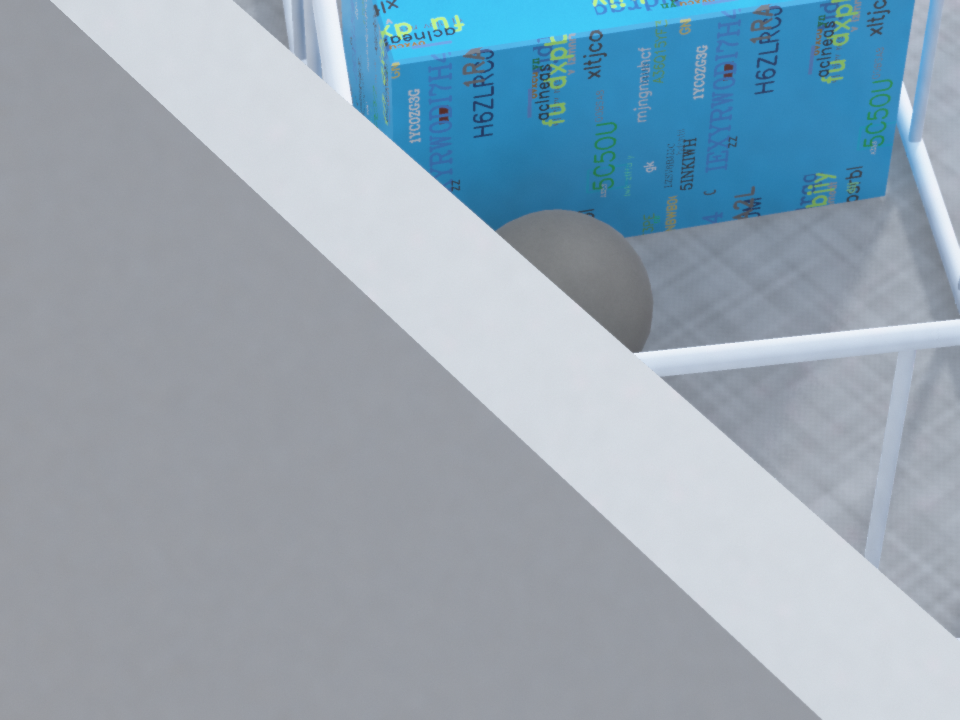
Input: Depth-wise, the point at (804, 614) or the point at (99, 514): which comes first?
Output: Between the point at (99, 514) and the point at (804, 614), the nearer to the camera turns out to be the point at (804, 614).
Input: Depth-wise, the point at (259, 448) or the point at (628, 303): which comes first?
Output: Between the point at (628, 303) and the point at (259, 448), the nearer to the camera turns out to be the point at (259, 448).
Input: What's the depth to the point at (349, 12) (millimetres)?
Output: The distance from the camera to the point at (349, 12) is 688 mm.
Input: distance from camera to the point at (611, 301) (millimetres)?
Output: From the lens, the point at (611, 301) is about 628 mm away.
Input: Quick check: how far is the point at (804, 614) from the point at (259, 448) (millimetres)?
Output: Measured point to point, the point at (804, 614) and the point at (259, 448) are 117 mm apart.
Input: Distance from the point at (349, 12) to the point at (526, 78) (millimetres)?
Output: Between the point at (526, 78) and the point at (349, 12), the distance is 65 mm.
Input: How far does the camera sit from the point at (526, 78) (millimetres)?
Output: The camera is separated from the point at (526, 78) by 642 mm.
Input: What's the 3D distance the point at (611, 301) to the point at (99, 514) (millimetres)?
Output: The vector from the point at (611, 301) to the point at (99, 514) has a length of 154 mm.
